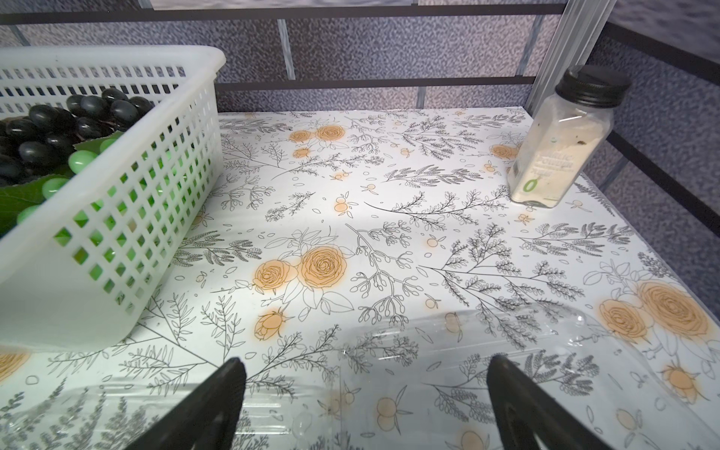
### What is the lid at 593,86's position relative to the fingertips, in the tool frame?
6.7 inches to the right, then 3.6 inches up, then 5.9 inches forward.

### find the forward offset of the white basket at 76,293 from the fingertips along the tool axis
1.5 inches.

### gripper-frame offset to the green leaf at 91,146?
8.6 inches to the left, then 2.1 inches up, then 5.5 inches forward.

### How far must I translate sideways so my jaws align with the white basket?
5.9 inches to the left.

